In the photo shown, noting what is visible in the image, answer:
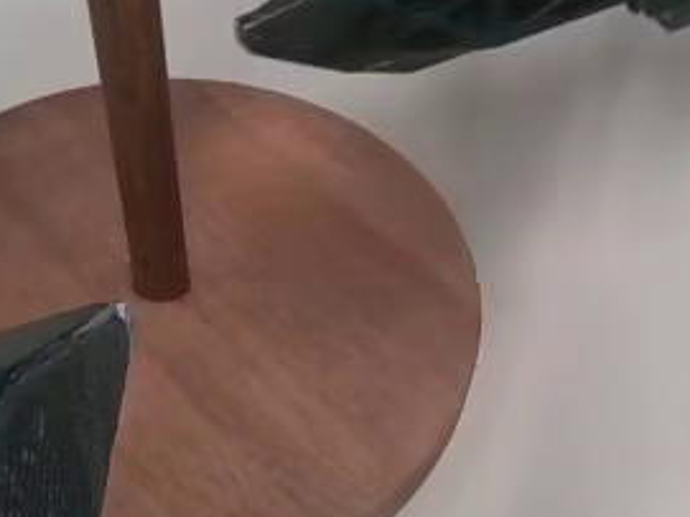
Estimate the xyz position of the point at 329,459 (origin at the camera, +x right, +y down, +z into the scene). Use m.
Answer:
(-0.003, 0.039, 0.194)

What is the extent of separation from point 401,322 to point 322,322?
0.017 m

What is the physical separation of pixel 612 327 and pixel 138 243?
109mm

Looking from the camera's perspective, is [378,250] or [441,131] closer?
[378,250]

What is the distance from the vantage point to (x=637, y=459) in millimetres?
208

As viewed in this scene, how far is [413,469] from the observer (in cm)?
19.4

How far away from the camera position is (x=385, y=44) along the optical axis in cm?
17.4

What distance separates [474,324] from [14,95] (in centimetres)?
14.7

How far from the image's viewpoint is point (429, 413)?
20.2cm

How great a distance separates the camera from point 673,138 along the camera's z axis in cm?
27.7

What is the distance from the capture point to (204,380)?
204 mm

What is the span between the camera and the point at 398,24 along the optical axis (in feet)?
0.554

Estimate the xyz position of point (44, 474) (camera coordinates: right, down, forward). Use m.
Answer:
(-0.023, 0.017, 0.079)

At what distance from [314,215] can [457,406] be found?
5.9 centimetres

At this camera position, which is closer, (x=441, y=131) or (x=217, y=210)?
(x=217, y=210)

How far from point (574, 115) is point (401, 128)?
5.0 cm

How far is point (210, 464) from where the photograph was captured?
19.2 cm

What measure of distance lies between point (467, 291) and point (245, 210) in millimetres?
55

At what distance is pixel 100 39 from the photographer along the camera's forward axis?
16.4cm

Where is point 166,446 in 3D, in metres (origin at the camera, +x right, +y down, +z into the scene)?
(-0.034, 0.036, 0.194)
